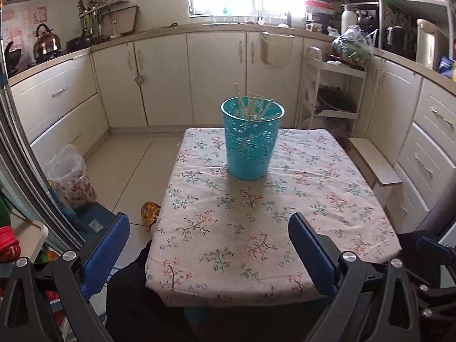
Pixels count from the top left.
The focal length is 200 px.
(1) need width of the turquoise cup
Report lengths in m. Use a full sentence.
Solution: From the image, the width of the turquoise cup is estimated at 0.110 m.
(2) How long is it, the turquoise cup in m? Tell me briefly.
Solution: Physically, the turquoise cup is about 0.193 m in length.
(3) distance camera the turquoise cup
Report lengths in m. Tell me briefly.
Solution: The depth at the turquoise cup is 0.372 m.
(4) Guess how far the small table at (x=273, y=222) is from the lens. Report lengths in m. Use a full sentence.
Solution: Judging by eye, the small table is 0.346 m from the camera.
